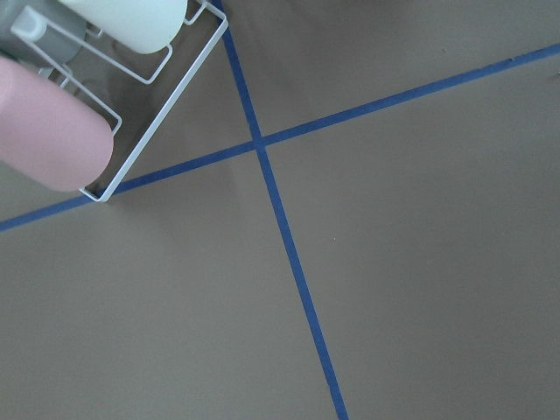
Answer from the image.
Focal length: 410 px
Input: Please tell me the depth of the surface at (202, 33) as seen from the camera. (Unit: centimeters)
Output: About 41.8 centimeters from the camera.
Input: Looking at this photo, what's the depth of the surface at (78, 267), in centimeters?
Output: Somewhere near 41.8 centimeters.
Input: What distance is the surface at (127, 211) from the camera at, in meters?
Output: It's roughly 0.418 meters from the lens.
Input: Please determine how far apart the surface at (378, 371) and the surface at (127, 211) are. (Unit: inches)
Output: They're about 11.8 inches apart.
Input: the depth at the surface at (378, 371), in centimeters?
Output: Looks like 40.1 centimeters.
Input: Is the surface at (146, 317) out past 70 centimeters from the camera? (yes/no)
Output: No
